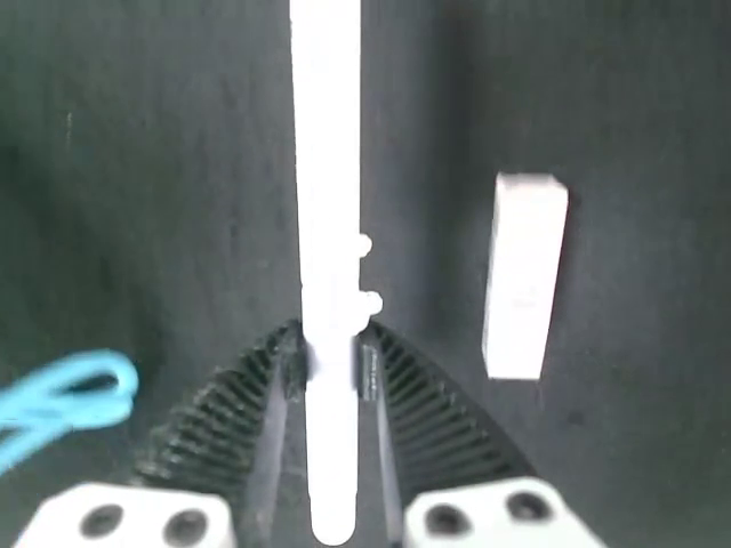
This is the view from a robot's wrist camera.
If I'm looking through this camera, how far away is the white pen @ (326, 171)? Tell me briefly.
Answer: 10.9cm, roughly.
Please estimate the real-world length of the white block @ (524, 275), taking its longest visible dimension. Tell me briefly.
Answer: Probably 6.2cm.
Looking at the white block @ (524, 275), how wide is it? Tell me briefly.
Answer: 1.9cm or so.
How far does the camera sit from the white block @ (524, 275)? Tell me briefly.
Answer: 14.7cm, roughly.
